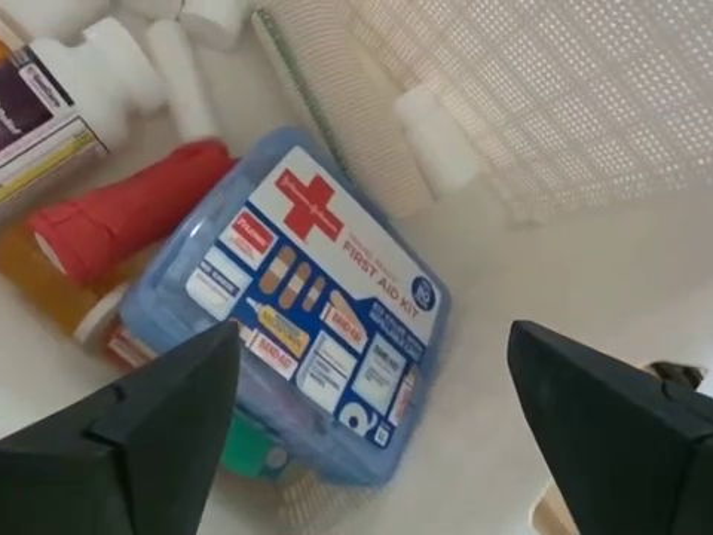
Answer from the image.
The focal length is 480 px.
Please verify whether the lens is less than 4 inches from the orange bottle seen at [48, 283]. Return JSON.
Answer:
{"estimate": false}
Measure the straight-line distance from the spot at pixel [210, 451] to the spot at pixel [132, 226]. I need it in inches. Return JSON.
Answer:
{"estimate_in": 7.8}
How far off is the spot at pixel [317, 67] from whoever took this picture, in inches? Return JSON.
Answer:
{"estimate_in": 12.3}
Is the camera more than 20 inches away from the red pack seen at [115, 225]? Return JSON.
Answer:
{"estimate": false}
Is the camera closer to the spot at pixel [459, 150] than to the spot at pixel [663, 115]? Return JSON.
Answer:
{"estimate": false}
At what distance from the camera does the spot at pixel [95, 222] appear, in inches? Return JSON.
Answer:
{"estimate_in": 9.7}
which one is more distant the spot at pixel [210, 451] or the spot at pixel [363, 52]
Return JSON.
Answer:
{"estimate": "spot at pixel [363, 52]"}
